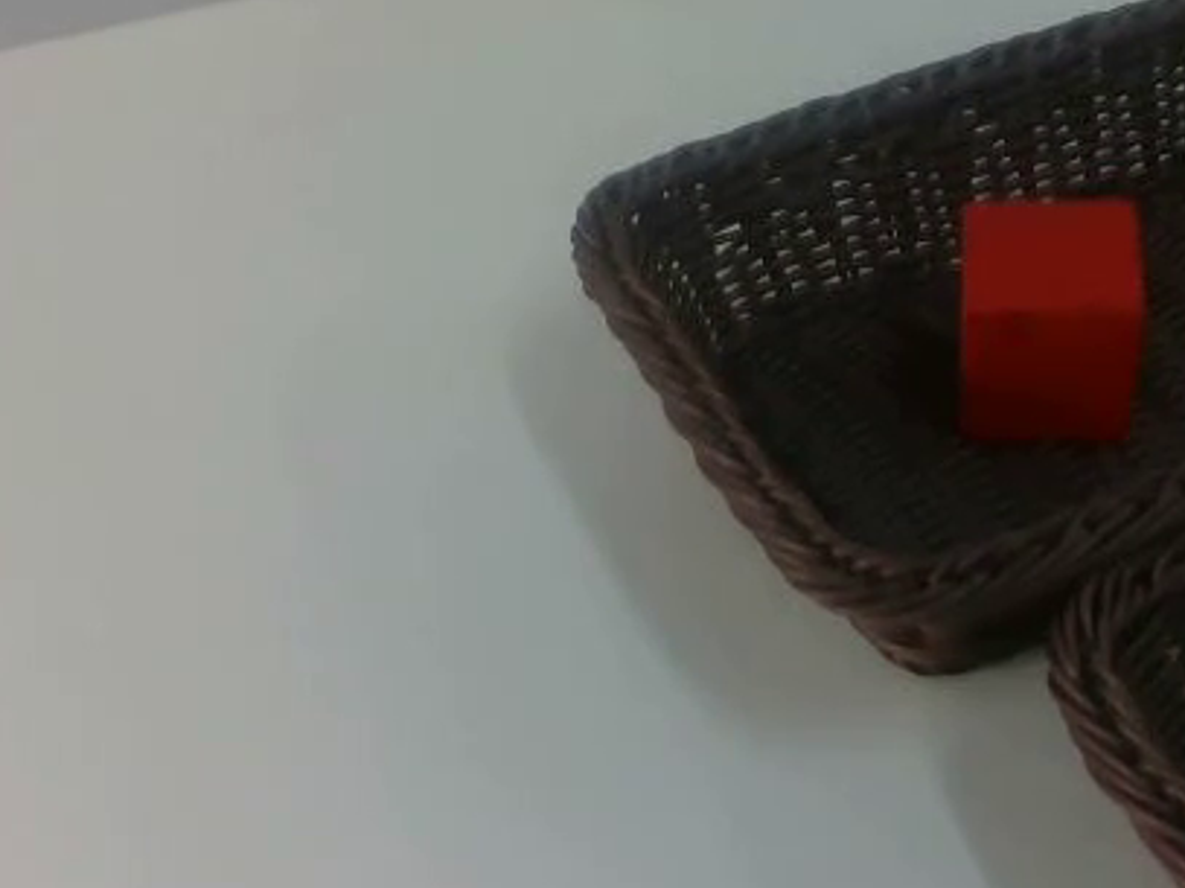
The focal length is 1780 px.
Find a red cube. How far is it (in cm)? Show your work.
Location: (1055, 301)
Opposite edges: (1052, 202), (1052, 438)
Span in the image = 438 - 202 = 236 px
Physical span: about 6.6 cm
Distance = focal length * physical span / span in the image = 1780 * 6.6 / 236 = 49.8 cm
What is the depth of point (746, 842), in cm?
45.4
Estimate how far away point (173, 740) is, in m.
0.476
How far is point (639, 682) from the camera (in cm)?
48.7
